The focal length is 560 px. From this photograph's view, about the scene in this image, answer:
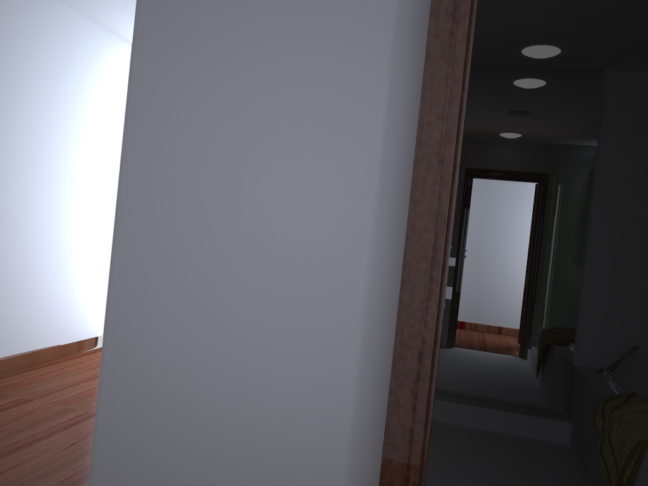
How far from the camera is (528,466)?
299cm

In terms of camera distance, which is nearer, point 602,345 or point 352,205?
point 352,205

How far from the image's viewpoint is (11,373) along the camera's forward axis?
11.9 feet

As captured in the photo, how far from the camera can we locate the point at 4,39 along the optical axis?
3345mm

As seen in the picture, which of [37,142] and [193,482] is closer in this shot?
[193,482]

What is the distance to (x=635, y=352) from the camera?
3.27 meters

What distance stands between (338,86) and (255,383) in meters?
0.71

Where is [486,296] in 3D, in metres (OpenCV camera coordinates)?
(1.07, 0.35, 3.70)

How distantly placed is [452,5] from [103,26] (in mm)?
3730

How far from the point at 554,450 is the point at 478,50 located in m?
2.42

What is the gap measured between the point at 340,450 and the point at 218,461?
0.30m

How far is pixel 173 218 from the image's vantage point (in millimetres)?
1364

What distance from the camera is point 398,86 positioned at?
4.03 feet

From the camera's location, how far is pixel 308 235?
128 cm

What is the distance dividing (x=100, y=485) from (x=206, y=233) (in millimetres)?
692

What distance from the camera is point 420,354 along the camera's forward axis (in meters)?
1.16

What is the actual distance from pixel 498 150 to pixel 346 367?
9.24 feet

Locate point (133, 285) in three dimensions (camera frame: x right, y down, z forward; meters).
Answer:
(-0.47, 0.11, 1.39)

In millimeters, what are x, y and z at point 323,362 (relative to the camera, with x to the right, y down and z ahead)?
(-2, 269, 1267)

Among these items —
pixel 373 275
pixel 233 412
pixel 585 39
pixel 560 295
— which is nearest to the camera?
pixel 373 275

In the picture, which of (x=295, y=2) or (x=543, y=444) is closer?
(x=295, y=2)

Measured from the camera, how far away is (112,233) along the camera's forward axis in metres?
4.55

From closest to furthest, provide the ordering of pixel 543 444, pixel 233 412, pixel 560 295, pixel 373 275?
pixel 373 275 < pixel 233 412 < pixel 543 444 < pixel 560 295
